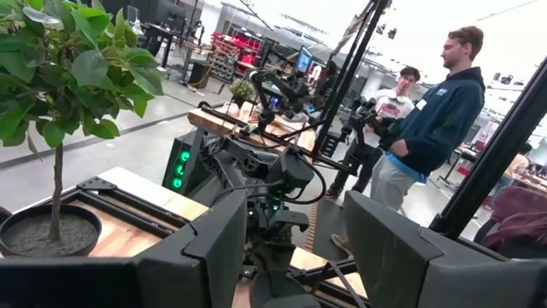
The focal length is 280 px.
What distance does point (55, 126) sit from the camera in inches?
11.43

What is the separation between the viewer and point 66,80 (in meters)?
0.274

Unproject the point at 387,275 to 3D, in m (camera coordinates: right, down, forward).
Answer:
(0.030, 0.032, 0.073)

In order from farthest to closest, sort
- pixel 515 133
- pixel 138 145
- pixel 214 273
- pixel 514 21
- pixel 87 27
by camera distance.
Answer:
pixel 514 21, pixel 138 145, pixel 515 133, pixel 87 27, pixel 214 273

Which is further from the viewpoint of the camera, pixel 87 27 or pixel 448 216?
pixel 448 216

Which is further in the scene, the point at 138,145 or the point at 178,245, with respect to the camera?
the point at 138,145

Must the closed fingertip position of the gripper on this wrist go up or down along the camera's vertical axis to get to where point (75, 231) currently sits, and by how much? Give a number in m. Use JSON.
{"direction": "down", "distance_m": 0.101}

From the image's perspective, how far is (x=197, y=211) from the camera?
755mm

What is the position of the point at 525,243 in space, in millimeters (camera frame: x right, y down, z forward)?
(1586, 552, 1739)

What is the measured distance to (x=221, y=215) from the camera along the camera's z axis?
81 mm

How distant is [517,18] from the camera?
3.926m

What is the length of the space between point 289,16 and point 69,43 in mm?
4801

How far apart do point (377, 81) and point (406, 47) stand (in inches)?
27.28

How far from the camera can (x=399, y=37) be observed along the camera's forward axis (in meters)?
4.453

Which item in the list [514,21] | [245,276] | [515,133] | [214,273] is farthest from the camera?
[514,21]

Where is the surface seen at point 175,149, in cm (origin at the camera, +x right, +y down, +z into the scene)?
(-76.7, -5.4, 212.8)

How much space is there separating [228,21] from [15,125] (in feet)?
16.412

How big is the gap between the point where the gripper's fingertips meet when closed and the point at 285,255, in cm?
36.4

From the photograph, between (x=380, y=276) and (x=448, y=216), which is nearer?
(x=380, y=276)

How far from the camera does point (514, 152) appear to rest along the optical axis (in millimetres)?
452

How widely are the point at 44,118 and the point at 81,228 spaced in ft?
0.774

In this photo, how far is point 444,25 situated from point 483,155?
4792 millimetres

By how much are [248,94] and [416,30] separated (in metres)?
3.550

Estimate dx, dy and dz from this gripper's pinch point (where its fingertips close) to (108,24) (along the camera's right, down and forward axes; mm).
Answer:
(-174, -149, 160)

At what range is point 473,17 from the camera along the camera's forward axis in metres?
4.074

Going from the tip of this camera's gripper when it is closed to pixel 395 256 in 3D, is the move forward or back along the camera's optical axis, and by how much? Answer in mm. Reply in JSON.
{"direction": "back", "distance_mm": 40}

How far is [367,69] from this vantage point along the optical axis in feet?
15.056
